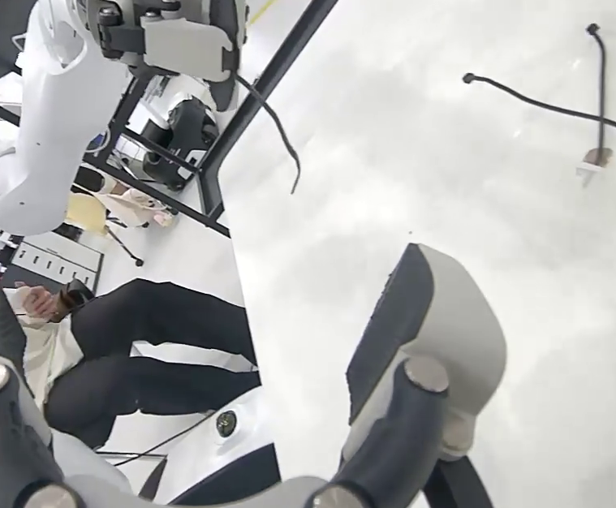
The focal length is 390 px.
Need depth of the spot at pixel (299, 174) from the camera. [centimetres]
40.1

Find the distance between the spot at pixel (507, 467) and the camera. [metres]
0.192

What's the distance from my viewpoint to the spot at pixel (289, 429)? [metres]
0.283

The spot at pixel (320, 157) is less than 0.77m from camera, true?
yes

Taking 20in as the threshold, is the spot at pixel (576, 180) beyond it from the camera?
no

